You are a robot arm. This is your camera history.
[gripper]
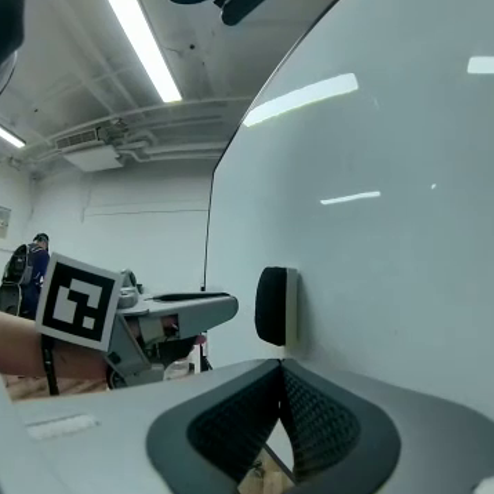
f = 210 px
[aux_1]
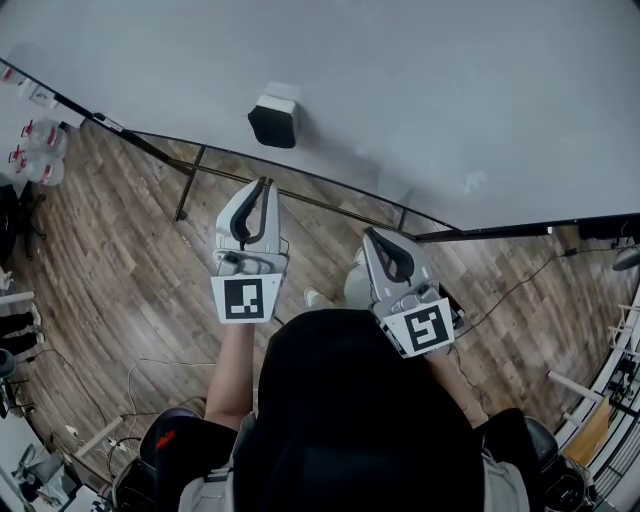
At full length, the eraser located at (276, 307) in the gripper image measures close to 114 mm.
